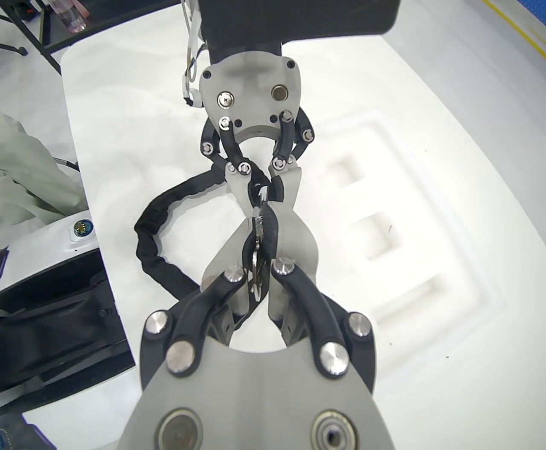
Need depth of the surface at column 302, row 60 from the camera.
approximately 358 millimetres
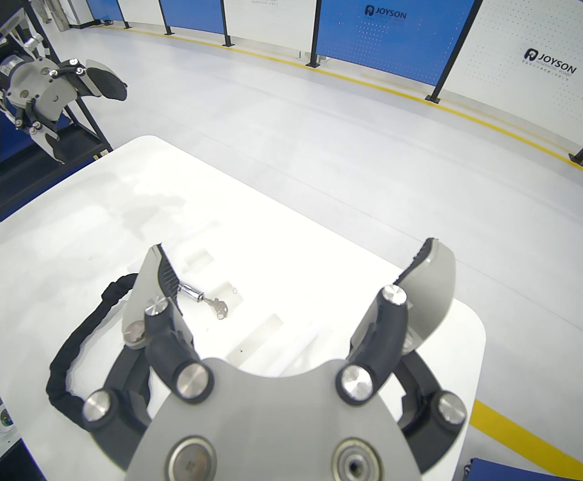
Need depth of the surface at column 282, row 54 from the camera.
approximately 2683 millimetres
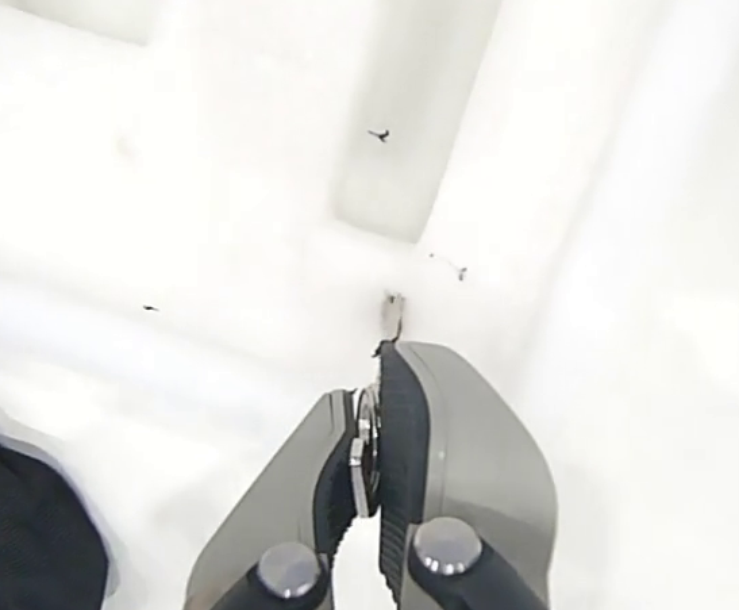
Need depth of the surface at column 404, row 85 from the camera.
approximately 153 millimetres
